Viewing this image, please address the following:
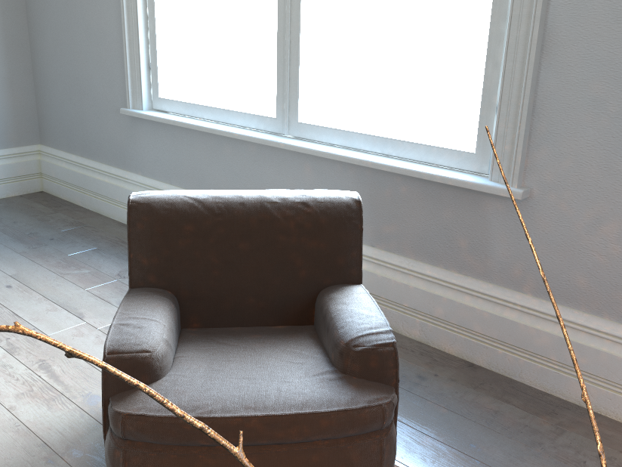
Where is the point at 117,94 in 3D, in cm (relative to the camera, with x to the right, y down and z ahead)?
(-123, -88, 426)

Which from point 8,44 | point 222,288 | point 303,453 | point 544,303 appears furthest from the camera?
point 8,44

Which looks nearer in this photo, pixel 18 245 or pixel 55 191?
pixel 18 245

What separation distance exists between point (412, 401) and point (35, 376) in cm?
148

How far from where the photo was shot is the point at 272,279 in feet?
7.37

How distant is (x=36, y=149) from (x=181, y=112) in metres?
1.77

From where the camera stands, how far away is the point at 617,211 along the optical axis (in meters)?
2.34

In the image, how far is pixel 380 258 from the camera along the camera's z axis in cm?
306

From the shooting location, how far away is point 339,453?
1.70 meters

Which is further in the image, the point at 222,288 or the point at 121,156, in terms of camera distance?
the point at 121,156

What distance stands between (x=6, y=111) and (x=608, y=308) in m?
4.26

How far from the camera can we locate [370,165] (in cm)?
293

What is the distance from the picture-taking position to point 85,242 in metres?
4.08

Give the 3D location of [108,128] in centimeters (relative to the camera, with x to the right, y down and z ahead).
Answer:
(-134, -70, 442)

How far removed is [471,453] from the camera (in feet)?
7.37

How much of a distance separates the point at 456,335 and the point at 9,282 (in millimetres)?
2288

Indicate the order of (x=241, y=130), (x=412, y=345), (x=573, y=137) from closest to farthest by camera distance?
(x=573, y=137)
(x=412, y=345)
(x=241, y=130)

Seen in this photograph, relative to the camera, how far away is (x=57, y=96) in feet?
15.7

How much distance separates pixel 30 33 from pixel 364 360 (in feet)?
13.6

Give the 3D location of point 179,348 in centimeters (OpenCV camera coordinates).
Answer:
(-41, 35, 205)

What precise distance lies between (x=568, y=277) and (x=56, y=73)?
3749 mm

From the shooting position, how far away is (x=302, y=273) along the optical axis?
2.26 m
